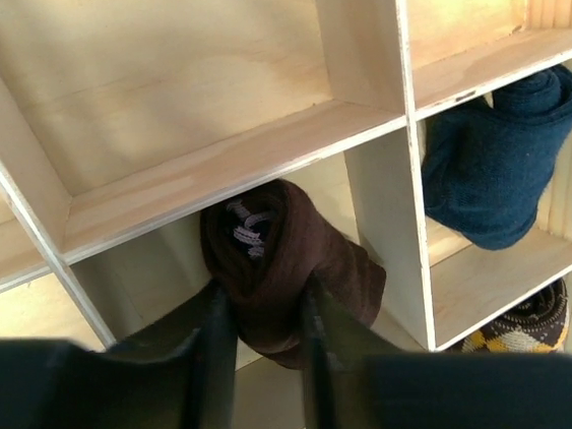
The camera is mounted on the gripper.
* **the spot at (80,20) z distance from camera:** 11.7 cm.
* **distance camera to the spot at (117,4):** 11.9 cm.
* **range the spot at (82,139) to the spot at (204,339):** 7.9 cm.
* **the spot at (250,292) compared to the spot at (520,31), nearer:** The spot at (250,292).
* **the spot at (204,339)/the spot at (135,39) closer to camera:** The spot at (204,339).
